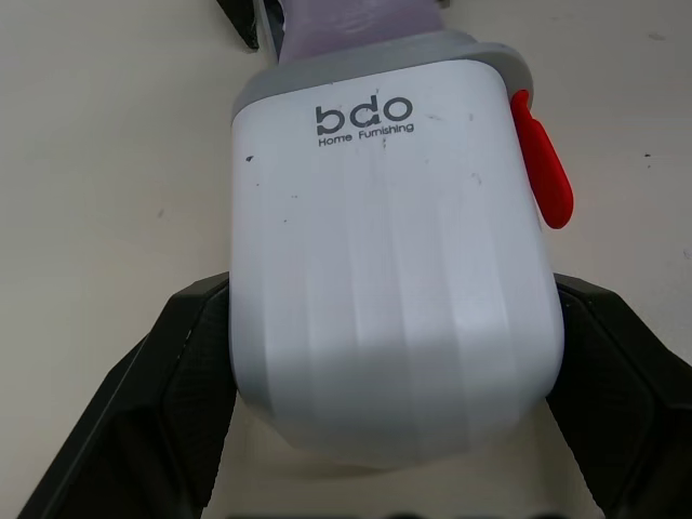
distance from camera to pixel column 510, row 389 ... 67 millimetres
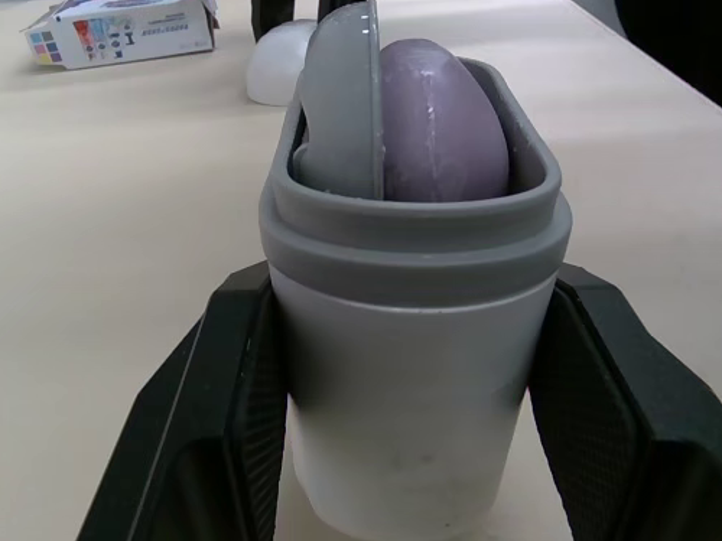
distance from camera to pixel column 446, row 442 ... 83 millimetres
